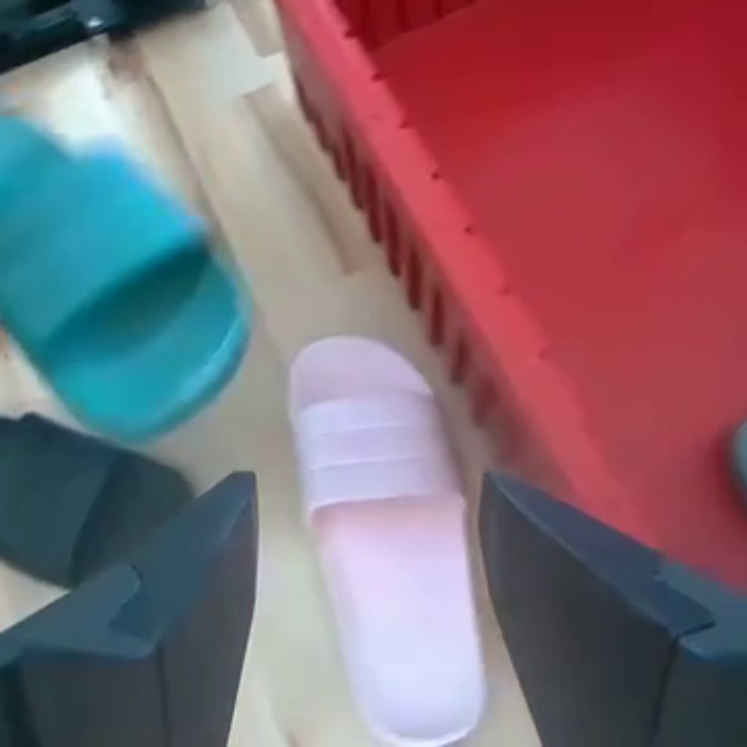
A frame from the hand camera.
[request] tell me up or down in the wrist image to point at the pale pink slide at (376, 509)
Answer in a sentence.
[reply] The gripper should go down.
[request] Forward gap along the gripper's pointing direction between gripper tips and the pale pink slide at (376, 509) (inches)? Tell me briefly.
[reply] Looks like 11.3 inches.
